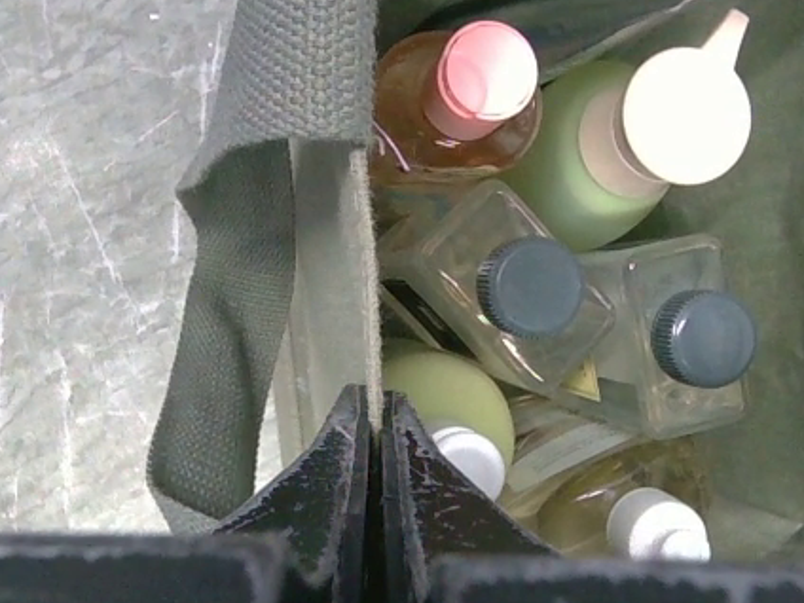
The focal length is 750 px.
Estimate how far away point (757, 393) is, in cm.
31.1
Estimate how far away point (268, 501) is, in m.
0.09
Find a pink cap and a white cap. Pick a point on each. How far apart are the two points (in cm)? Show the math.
Pink cap: pixel (486, 78), depth ≈ 22.6 cm
White cap: pixel (649, 524), depth ≈ 25.6 cm
Gap across the image ≈ 15.7 cm
Depth gap = 25.6 - 22.6 = 3.0 cm
Total distance = √(gap across the image² + depth gap²) = √(15.7² + 3.0²) = 16.0 cm
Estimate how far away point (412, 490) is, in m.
0.09
